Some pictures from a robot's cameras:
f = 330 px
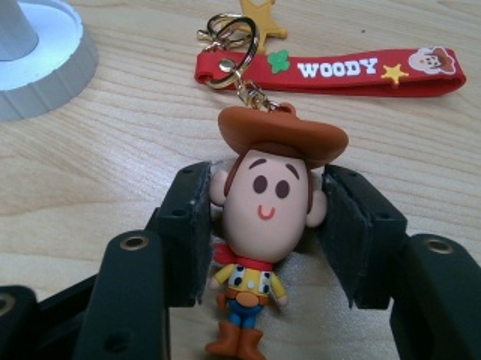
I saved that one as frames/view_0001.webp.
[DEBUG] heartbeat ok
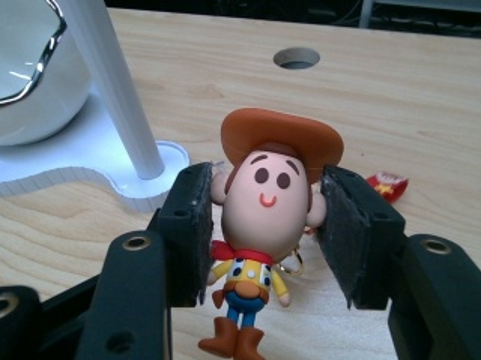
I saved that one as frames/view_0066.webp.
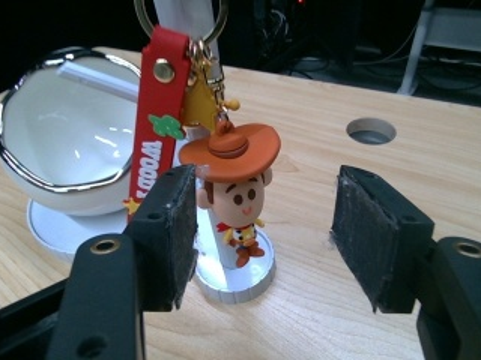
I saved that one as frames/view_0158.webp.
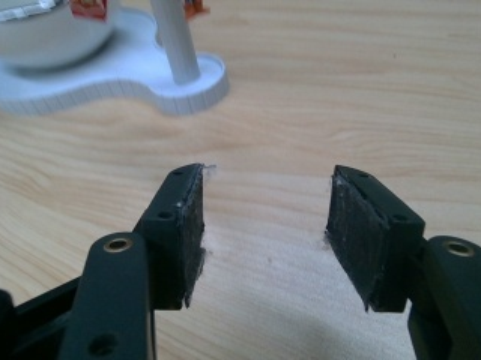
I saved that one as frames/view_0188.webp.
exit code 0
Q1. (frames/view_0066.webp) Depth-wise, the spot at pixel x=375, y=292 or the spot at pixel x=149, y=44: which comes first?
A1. the spot at pixel x=375, y=292

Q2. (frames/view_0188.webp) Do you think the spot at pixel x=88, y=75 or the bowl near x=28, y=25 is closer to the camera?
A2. the bowl near x=28, y=25

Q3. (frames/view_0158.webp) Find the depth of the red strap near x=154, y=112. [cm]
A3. around 12.7 centimeters

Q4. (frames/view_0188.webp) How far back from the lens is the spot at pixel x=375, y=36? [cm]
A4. around 26.9 centimeters

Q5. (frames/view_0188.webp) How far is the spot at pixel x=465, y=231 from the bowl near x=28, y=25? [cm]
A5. around 29.3 centimeters

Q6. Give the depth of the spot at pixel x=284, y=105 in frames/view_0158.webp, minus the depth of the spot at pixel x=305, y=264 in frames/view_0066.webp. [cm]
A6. 21.0 centimeters

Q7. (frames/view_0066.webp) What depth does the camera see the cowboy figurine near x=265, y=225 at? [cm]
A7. around 7.4 centimeters

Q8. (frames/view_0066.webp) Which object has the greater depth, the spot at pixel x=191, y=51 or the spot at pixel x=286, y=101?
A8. the spot at pixel x=191, y=51

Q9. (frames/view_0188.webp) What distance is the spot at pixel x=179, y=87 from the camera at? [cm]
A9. around 23.2 centimeters

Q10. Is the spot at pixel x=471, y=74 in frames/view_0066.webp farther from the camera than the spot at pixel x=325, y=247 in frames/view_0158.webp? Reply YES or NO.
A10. YES

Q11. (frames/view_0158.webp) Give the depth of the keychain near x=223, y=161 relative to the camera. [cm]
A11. around 12.8 centimeters

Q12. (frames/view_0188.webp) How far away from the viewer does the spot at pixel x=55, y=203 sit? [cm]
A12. around 19.2 centimeters

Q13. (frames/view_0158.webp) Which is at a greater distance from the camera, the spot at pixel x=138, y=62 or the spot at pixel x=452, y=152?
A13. the spot at pixel x=138, y=62

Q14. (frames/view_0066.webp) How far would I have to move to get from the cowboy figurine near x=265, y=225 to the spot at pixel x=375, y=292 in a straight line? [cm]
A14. around 3.0 centimeters

